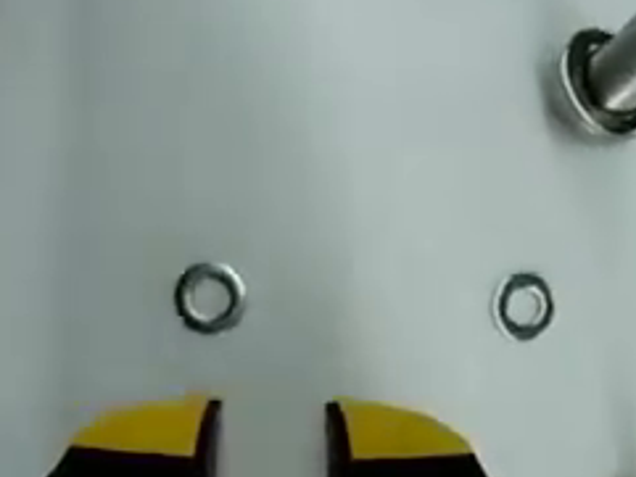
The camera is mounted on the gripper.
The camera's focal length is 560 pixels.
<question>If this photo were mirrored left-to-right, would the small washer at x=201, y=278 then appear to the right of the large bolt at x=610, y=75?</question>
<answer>Yes</answer>
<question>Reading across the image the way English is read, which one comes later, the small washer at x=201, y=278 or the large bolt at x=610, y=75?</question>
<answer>The large bolt</answer>
